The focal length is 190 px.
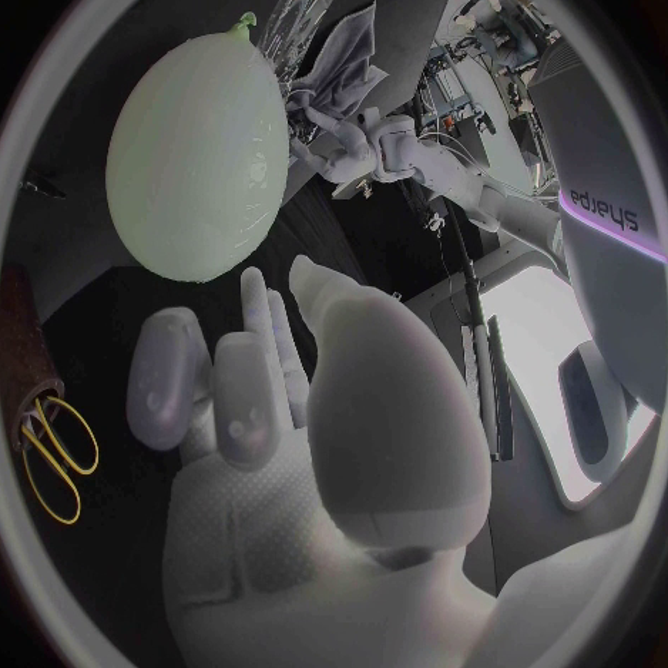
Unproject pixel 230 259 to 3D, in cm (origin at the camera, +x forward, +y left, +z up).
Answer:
(13.4, 8.2, 4.7)

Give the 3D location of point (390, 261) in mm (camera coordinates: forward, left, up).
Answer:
(2789, -876, 893)

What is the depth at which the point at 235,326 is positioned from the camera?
0.69 m

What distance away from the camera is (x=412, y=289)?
2.89 m

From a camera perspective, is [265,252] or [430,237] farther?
[430,237]

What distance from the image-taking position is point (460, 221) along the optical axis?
2321 mm

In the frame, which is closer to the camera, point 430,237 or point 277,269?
point 277,269

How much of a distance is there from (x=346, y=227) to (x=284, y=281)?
198.3 centimetres

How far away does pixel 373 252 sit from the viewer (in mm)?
2795

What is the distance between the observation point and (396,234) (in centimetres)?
258.0

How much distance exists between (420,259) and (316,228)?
1.68 metres

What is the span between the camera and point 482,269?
2335 mm

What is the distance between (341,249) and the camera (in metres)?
2.34

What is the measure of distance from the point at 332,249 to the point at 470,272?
162.9 cm

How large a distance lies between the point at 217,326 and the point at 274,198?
641 mm

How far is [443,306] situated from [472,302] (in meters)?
2.00

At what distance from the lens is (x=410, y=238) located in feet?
8.36

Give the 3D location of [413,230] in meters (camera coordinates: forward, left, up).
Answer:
(2.480, -1.154, 1.201)

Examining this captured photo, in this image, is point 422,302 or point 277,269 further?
point 422,302

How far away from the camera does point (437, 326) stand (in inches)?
85.54

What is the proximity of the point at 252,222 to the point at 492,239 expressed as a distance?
3565 millimetres
